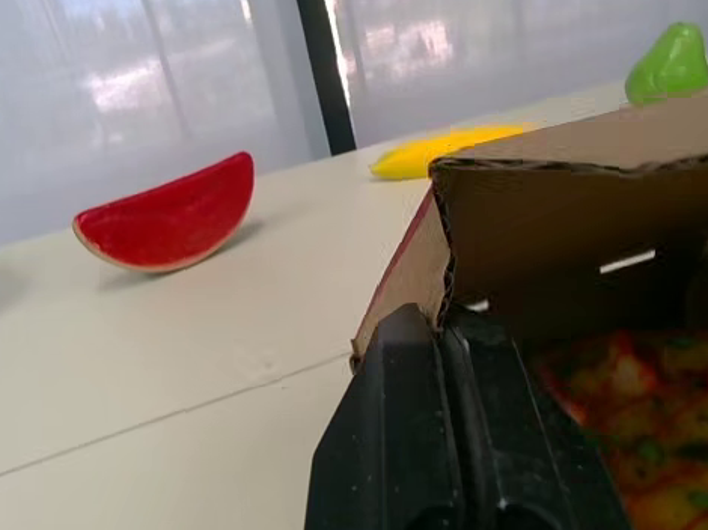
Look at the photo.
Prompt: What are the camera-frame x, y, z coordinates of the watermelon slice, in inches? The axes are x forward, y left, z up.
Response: 16.8, 6.2, 1.1

